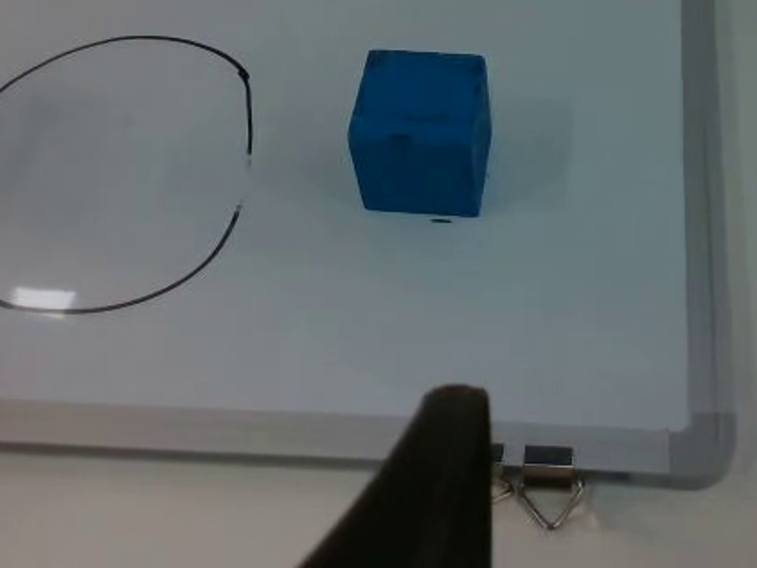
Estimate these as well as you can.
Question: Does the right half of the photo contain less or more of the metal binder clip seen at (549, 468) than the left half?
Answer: More.

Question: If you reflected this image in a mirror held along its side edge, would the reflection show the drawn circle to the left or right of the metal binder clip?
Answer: Right.

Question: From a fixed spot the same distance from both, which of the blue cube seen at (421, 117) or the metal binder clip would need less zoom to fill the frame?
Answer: The blue cube.

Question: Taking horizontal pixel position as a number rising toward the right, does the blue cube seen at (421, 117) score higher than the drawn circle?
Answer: Yes.

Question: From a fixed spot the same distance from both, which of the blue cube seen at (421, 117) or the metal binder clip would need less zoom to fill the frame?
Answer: The blue cube.

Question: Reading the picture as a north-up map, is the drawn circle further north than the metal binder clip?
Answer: Yes.

